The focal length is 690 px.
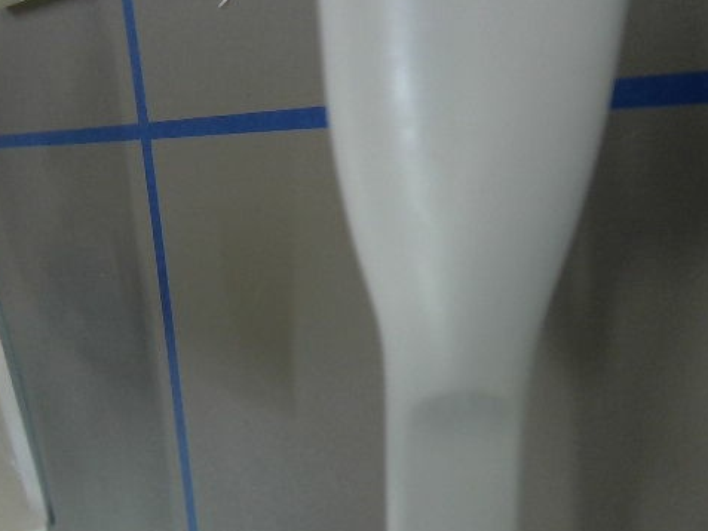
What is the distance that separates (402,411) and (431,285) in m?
0.024

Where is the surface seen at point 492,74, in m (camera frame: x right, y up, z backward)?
(0.024, 0.033, -0.119)

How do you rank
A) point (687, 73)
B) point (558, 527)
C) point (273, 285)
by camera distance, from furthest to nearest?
point (273, 285)
point (558, 527)
point (687, 73)

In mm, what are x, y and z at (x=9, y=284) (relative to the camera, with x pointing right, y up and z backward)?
(-298, -16, -609)

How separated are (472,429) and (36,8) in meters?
0.482

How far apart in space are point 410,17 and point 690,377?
17.5cm

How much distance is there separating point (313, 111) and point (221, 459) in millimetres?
234

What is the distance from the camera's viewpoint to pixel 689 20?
0.694ft

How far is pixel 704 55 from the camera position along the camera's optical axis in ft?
0.691

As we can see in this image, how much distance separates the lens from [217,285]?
1.333ft

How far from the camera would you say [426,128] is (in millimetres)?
123

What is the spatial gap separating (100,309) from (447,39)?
1.451ft

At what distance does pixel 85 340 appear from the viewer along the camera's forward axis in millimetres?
532

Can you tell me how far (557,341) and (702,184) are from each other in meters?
0.080

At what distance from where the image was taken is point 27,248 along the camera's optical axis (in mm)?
569

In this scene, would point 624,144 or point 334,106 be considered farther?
point 624,144

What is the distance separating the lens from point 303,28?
321mm

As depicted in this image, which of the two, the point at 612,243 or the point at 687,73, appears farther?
the point at 612,243

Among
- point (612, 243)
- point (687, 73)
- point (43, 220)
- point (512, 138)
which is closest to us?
point (512, 138)

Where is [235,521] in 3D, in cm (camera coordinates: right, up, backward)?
(-7.6, -16.3, -44.1)

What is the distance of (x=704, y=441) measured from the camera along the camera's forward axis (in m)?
0.233

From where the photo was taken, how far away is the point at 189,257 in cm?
41.9

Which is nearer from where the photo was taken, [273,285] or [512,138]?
[512,138]
